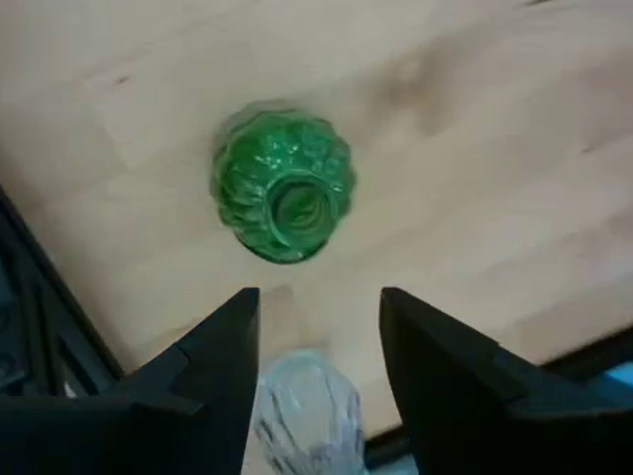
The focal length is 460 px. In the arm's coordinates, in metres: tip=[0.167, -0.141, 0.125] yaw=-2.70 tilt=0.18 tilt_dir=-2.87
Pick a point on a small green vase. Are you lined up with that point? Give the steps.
Small green vase: pixel (285, 200)
Where the gripper would land: (266, 202)
Gap right in the picture ≈ 0.007 m
Gap up in the picture ≈ 0.001 m
Picture right, in the arm's axes = (cos(yaw), sin(yaw)) = (cos(-2.70), sin(-2.70)) = (-0.904, -0.427)
Picture up, in the arm's axes = (-sin(yaw), cos(yaw)) = (0.427, -0.904)
Move = gap right · picture right + gap up · picture up = 0.007 · (-0.904, -0.427) + 0.001 · (0.427, -0.904) = (-0.006, -0.004) m
Goal = tip + move = (0.167, -0.141) + (-0.006, -0.004) = (0.161, -0.145) m
Distance to move = √((-0.006)² + (-0.004)²) = 0.007 m
Lined up (within 0.02 m)? 0.007 < 0.02, so yes
